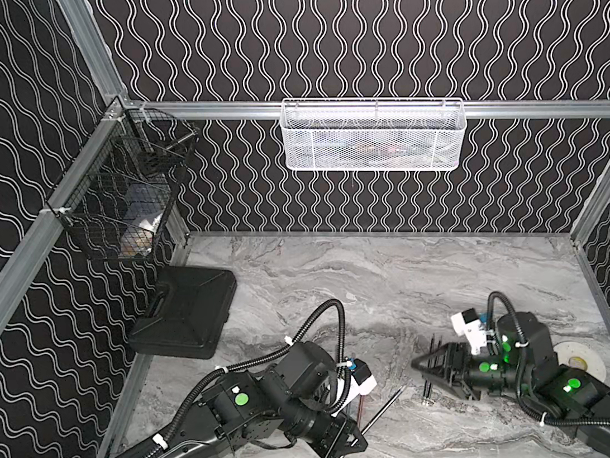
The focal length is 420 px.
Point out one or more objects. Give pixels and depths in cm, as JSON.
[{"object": "black plastic case", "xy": [191, 304], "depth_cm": 100.5}]
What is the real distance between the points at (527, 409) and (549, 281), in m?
0.65
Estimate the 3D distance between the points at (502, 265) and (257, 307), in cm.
67.5
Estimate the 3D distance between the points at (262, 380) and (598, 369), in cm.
78.8
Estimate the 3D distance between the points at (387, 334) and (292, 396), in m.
0.51
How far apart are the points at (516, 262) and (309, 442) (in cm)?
81.1
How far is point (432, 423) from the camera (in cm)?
88.4
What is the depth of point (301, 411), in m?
0.59
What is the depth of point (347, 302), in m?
1.08
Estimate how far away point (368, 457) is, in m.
0.84
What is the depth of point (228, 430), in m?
0.48
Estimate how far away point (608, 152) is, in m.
1.06
